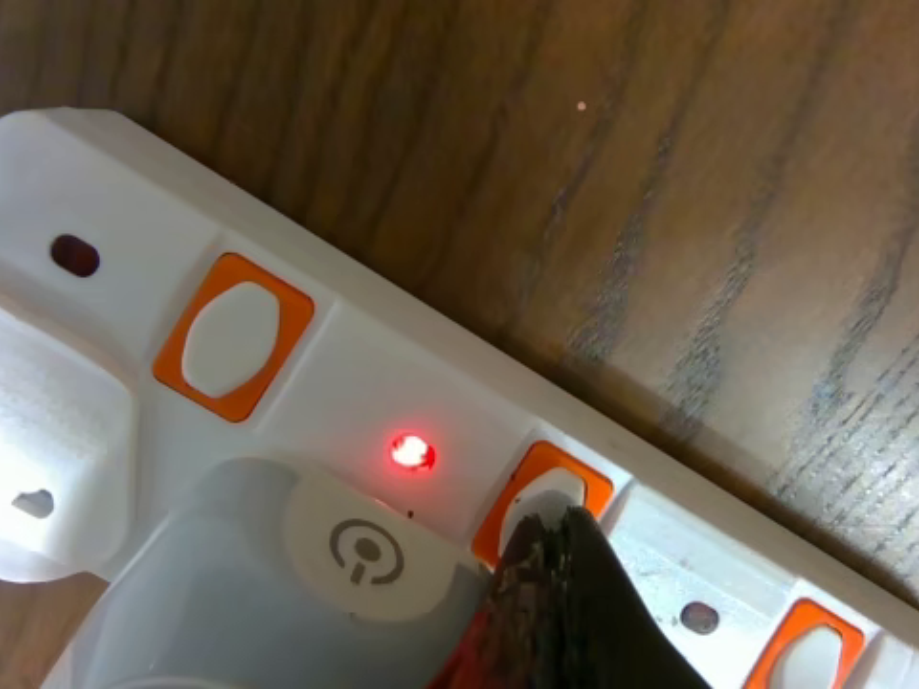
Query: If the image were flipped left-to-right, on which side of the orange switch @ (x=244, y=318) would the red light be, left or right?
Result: Left.
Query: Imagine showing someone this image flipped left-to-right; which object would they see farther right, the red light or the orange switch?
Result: The orange switch.
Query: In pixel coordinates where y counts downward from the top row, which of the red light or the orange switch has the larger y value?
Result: The red light.
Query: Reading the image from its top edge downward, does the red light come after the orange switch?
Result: Yes.
